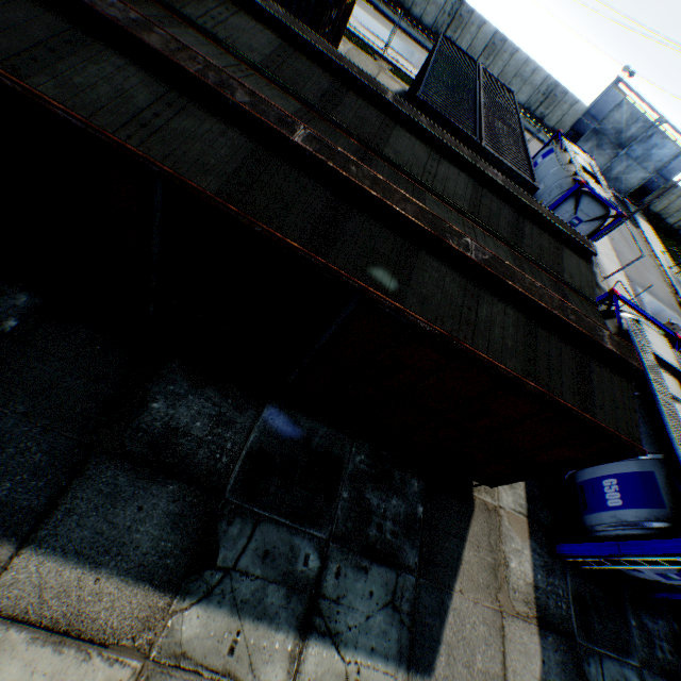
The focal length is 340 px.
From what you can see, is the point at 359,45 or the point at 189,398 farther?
the point at 359,45

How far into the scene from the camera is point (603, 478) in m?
7.77

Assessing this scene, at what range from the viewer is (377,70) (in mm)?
19859

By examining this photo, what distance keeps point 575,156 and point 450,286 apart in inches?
773

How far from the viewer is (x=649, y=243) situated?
30625 mm

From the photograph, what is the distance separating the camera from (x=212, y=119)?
4.19 meters

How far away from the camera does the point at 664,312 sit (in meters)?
22.6

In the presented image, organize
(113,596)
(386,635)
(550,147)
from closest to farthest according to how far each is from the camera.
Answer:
(113,596)
(386,635)
(550,147)

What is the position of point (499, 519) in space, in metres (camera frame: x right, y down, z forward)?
(3.63, 4.09, 7.76)

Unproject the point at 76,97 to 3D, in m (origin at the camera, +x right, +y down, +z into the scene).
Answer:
(-2.75, -2.52, 3.54)

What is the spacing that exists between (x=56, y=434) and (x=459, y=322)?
5.94m

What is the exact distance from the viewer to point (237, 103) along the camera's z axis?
4.25 metres

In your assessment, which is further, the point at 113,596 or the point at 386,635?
the point at 386,635

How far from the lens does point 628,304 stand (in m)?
10.1

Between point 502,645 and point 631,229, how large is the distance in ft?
123

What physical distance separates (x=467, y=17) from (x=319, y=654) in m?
41.9

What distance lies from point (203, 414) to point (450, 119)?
1161 centimetres

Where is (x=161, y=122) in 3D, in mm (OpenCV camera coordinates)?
(-2030, -2464, 3855)

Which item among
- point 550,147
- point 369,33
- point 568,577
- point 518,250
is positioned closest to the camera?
point 518,250

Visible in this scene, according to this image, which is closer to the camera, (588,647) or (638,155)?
(588,647)

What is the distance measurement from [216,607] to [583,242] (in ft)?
33.4

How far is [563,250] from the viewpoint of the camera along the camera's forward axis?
7742 mm

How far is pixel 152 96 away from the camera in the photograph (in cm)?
395
